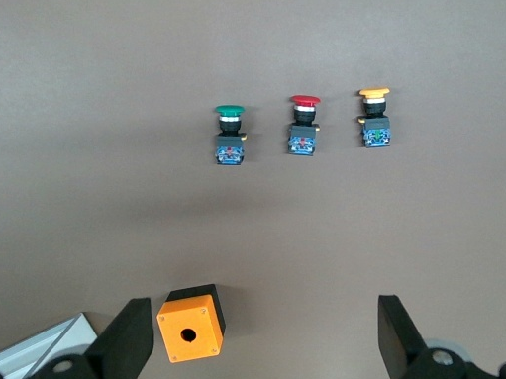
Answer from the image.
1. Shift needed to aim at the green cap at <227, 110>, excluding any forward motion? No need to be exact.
Left 7 cm, up 9 cm.
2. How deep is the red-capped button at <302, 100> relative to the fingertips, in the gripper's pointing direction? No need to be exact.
35 cm.
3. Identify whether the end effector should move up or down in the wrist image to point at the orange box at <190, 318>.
Down.
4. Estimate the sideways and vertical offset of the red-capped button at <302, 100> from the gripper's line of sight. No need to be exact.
Right 3 cm, up 10 cm.
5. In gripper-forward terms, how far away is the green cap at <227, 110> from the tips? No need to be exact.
35 cm.
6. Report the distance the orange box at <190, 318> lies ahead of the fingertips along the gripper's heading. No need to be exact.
34 cm.
